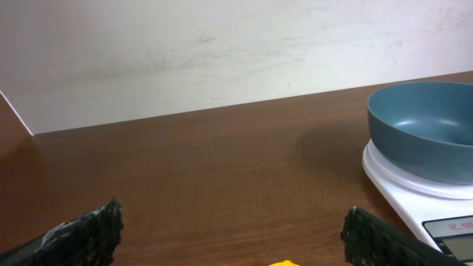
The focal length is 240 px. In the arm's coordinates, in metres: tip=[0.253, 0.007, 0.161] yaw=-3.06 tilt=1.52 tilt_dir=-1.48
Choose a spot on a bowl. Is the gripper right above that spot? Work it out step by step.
Bowl: at (419, 111)
Where the gripper would land: below the picture
Offset right in the picture: about 0.254 m
Offset up in the picture: about 0.255 m
Picture right, in the arm's axes = (cos(yaw), sin(yaw)) = (cos(-3.06), sin(-3.06)) = (-0.997, -0.082)
Picture up, in the arm's axes = (-sin(yaw), cos(yaw)) = (0.082, -0.997)
Move = offset right * picture right + offset up * picture up = 0.254 * (-0.997, -0.082) + 0.255 * (0.082, -0.997) = (-0.232, -0.275) m
Goal = tip + move = (0.253, 0.007) + (-0.232, -0.275) = (0.021, -0.268) m
Distance to move = sqrt((-0.232)^2 + (-0.275)^2) = 0.360 m
Lined up (within 0.02 m)? 0.360 >= 0.02, so no
